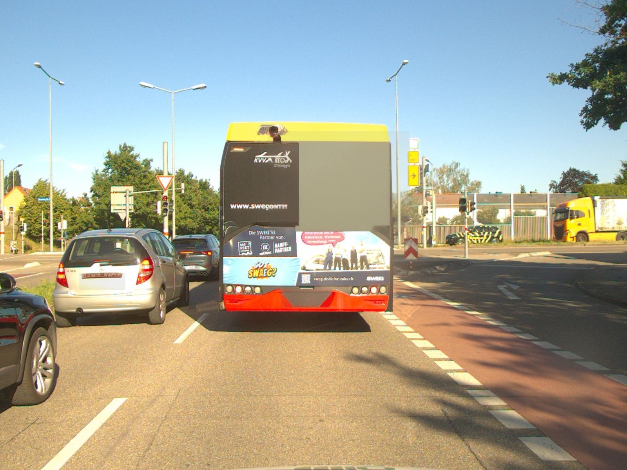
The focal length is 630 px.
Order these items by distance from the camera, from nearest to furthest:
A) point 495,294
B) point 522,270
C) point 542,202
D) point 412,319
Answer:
1. point 412,319
2. point 495,294
3. point 522,270
4. point 542,202

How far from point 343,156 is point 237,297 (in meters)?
2.46

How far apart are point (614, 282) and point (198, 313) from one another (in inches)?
471

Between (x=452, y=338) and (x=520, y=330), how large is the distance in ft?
4.95

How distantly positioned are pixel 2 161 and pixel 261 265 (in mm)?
40766

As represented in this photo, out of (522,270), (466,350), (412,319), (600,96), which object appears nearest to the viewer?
(466,350)

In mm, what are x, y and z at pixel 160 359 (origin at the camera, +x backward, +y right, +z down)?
(-7703, -1862, 1447)

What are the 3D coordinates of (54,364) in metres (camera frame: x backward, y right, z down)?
(-5.97, -2.44, 1.17)

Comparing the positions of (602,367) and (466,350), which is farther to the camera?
(466,350)

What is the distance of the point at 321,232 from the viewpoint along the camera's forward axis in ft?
31.0

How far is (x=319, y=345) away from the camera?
344 inches

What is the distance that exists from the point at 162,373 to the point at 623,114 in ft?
40.0

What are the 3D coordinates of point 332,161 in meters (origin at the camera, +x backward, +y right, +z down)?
(-8.98, 0.27, -1.00)

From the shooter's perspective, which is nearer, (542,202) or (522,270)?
(522,270)

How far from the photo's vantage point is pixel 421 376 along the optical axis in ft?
22.5

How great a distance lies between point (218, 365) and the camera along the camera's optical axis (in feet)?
24.0

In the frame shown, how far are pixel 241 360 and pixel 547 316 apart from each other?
6.76 metres

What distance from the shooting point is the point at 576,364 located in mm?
7547

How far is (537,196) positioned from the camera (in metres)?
66.1

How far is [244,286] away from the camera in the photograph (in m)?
9.06

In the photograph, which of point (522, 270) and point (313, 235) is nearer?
point (313, 235)

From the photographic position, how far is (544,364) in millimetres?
7503

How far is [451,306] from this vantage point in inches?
523
